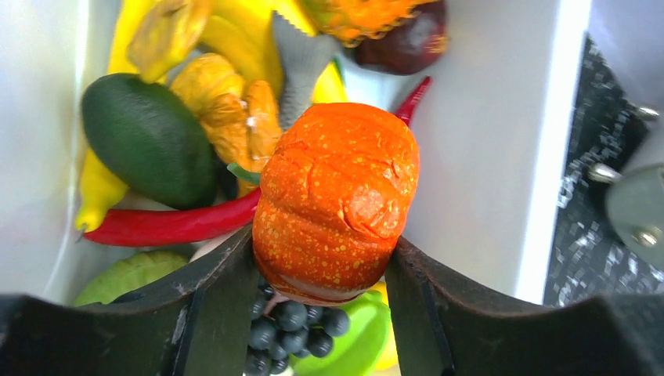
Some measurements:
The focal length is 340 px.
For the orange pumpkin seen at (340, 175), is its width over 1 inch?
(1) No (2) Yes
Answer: (2) Yes
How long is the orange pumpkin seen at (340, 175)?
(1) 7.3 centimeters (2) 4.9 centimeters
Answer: (1) 7.3 centimeters
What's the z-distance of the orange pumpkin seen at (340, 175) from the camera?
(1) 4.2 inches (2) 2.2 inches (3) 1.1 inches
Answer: (1) 4.2 inches
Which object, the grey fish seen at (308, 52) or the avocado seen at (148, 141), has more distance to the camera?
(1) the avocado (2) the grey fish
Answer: (2) the grey fish
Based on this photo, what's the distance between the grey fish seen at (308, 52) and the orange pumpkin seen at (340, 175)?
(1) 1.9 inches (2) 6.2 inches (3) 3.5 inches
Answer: (2) 6.2 inches
